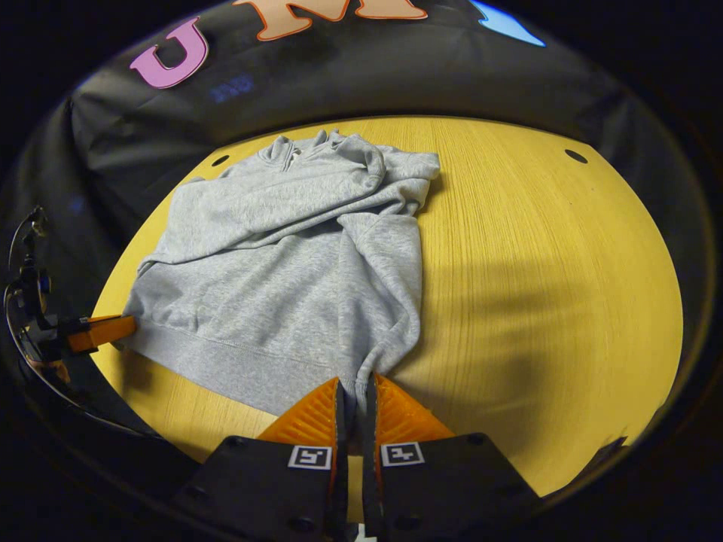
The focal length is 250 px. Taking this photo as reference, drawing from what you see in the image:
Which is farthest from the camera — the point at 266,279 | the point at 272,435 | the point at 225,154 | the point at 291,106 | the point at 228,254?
the point at 225,154

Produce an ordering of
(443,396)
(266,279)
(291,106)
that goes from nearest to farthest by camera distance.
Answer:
(443,396), (266,279), (291,106)

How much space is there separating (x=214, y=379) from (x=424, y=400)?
17.3cm

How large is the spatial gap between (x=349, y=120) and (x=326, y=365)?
0.55m

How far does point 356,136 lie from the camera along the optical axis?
19.5 centimetres

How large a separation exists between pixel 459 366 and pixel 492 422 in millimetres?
62

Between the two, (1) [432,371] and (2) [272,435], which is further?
(1) [432,371]

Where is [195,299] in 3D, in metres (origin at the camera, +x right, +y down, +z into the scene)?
(-0.176, 0.034, 0.212)

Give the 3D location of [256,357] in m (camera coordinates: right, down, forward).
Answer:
(-0.084, 0.079, 0.171)

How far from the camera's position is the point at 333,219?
0.827 ft

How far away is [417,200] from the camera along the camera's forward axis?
234 millimetres

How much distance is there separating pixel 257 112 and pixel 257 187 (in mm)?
336

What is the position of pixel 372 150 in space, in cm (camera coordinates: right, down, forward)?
(1.1, -12.6, 19.9)

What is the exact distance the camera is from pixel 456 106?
0.37m

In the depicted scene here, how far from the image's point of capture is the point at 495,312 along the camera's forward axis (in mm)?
178

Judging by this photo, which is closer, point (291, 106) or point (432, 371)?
point (432, 371)

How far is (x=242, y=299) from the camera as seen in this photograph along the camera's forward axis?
0.659ft

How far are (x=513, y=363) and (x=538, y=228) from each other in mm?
170

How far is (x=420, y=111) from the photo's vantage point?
404 mm

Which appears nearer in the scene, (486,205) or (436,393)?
(436,393)

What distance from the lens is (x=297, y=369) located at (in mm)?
162

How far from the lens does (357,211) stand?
225 millimetres

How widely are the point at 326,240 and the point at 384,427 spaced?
0.20 metres
